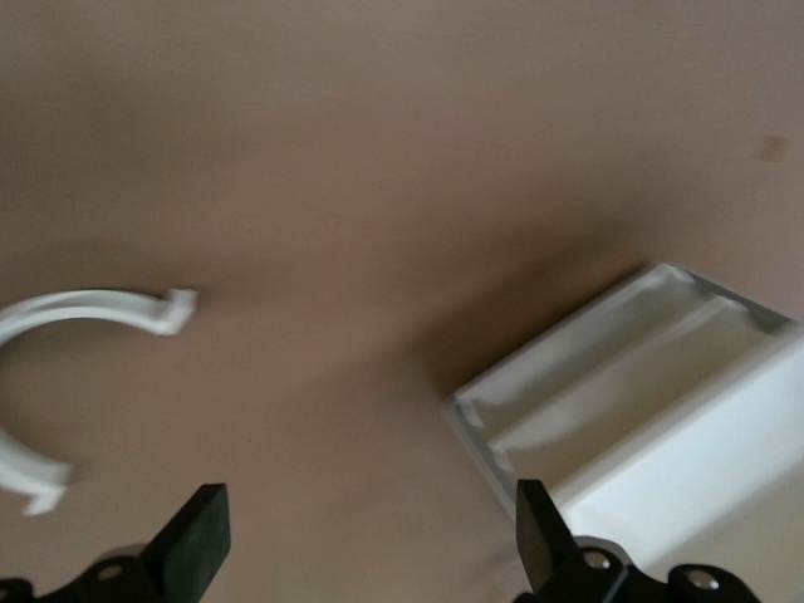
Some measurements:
State the distance between the gripper fingertips and the curved strip at <32, 474>.

About 323 millimeters.

